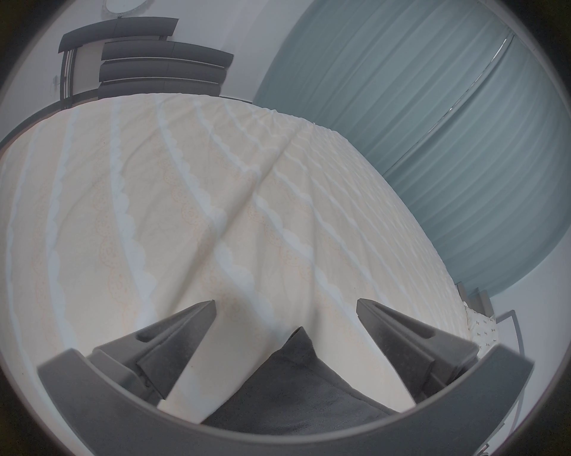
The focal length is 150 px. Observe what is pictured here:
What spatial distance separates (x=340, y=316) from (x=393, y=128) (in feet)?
4.508

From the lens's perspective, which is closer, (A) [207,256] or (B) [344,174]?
(A) [207,256]

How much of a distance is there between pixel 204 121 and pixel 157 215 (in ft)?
0.666

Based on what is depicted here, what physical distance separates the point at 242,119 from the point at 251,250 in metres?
0.297

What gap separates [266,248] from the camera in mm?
147

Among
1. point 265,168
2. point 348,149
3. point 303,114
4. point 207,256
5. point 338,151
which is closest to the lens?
point 207,256

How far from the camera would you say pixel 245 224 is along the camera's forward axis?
0.150 meters

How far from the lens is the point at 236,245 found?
0.436ft

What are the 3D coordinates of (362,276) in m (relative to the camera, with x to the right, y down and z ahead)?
(0.111, 0.070, 0.201)

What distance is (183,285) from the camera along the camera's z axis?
9.3 centimetres

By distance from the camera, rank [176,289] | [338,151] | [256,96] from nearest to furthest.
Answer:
[176,289], [338,151], [256,96]

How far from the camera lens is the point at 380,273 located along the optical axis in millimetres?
232

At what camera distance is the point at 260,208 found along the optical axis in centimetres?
17.2

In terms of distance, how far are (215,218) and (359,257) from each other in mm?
207

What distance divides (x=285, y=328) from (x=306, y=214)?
0.145 m

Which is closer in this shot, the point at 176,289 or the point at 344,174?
the point at 176,289

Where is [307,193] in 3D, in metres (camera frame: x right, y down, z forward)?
(0.036, -0.056, 0.245)

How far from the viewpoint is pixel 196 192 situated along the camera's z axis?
0.471 feet

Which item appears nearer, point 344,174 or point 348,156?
point 344,174

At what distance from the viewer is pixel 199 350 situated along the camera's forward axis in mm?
75

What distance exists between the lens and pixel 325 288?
15.7 cm

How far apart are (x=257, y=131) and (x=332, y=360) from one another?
1.247 ft

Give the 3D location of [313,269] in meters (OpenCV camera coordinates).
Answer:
(0.030, 0.045, 0.163)
